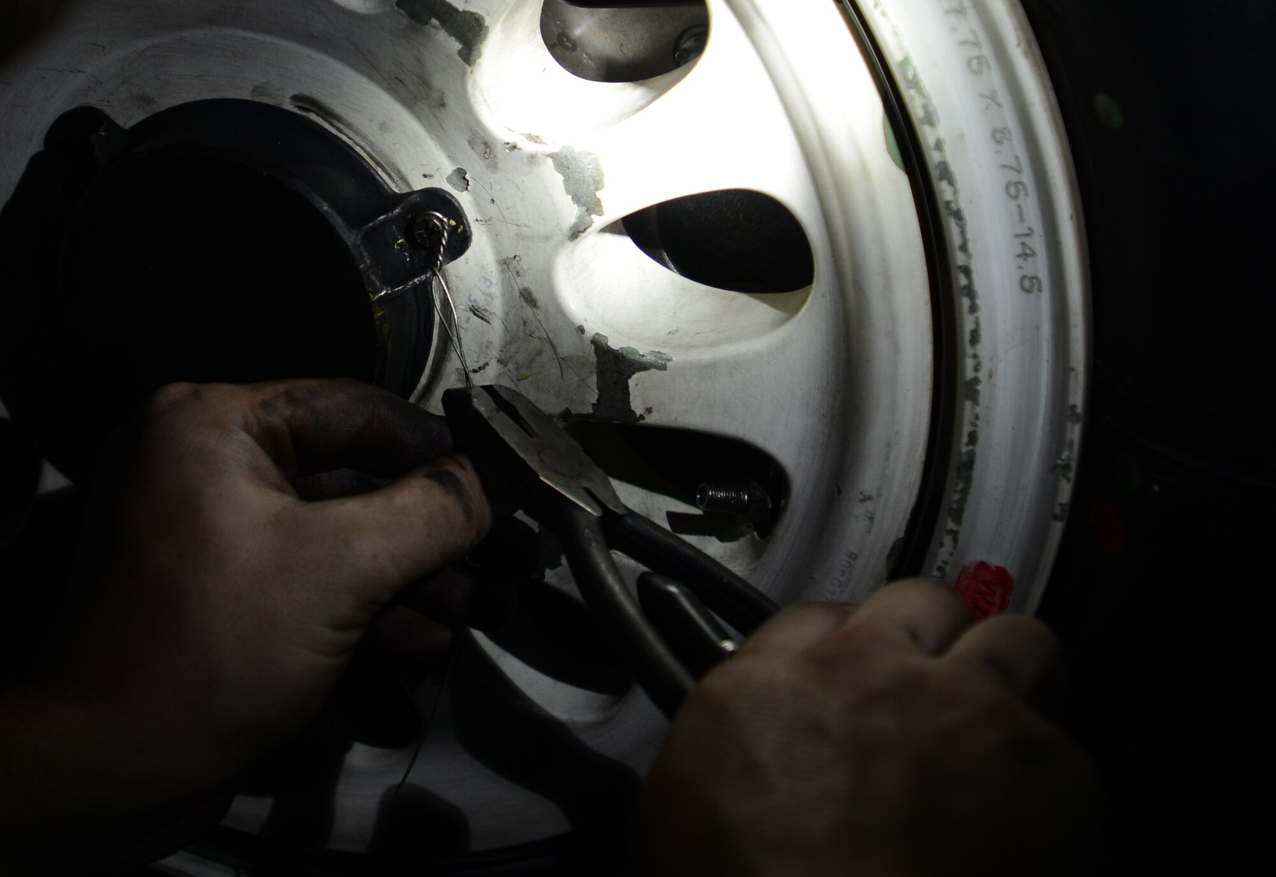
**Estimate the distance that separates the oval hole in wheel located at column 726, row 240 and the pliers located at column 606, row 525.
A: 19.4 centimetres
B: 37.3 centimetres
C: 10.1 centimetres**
C

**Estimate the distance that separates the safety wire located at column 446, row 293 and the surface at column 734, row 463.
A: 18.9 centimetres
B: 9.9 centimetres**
B

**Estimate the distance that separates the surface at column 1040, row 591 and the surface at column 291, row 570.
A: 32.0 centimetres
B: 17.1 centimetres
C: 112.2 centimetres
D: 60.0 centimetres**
B

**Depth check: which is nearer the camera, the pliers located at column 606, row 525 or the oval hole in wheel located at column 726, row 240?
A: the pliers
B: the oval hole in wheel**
A

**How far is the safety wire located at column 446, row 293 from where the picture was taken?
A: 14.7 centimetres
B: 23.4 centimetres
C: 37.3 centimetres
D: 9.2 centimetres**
B

